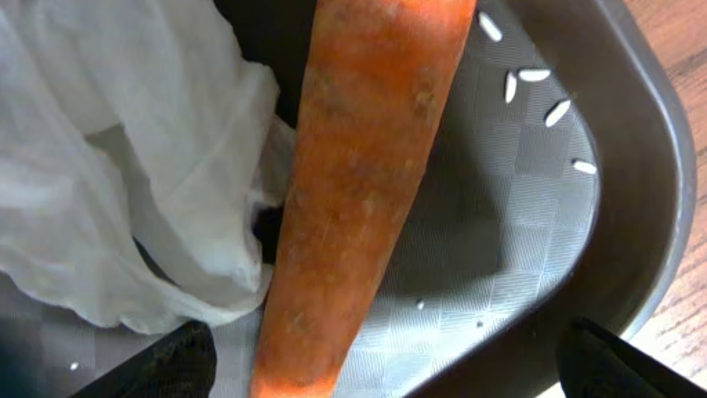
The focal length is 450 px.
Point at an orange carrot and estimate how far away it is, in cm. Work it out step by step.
Position in the image: (372, 172)
Opposite edges: (293, 170), (416, 193)
Apparent size = sqrt((416 - 293)^2 + (193 - 170)^2) = 125 px
Physical size ≈ 2.4 cm
Distance = focal length * physical size / apparent size = 450 * 2.4 / 125 = 8.6 cm
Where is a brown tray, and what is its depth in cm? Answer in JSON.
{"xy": [633, 143], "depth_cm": 10.3}
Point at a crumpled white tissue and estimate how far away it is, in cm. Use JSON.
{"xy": [80, 172], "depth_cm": 8.1}
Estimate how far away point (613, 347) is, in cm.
7.7
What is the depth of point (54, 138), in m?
0.078
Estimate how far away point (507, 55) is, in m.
0.104
